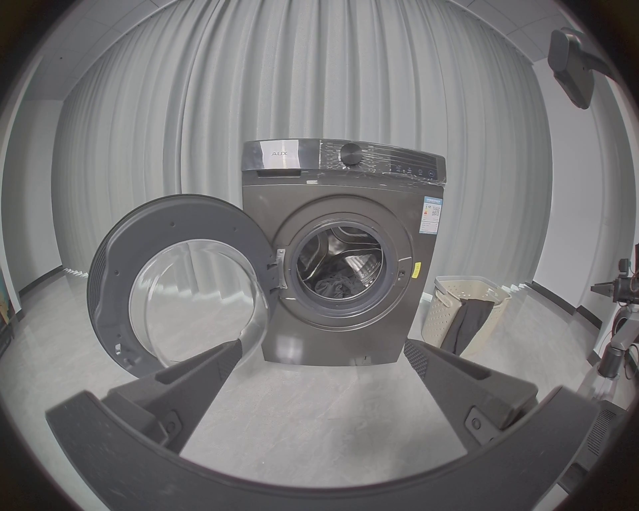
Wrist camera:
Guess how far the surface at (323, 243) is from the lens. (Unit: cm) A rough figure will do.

~79 centimeters.

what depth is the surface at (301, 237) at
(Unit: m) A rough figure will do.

~0.50 meters.

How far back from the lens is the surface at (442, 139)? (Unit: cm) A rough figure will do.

~82 centimeters.

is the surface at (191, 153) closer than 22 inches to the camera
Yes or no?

No.

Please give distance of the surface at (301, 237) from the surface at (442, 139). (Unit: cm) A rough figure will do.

~112 centimeters.

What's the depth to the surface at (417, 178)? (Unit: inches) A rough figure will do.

~16 inches.

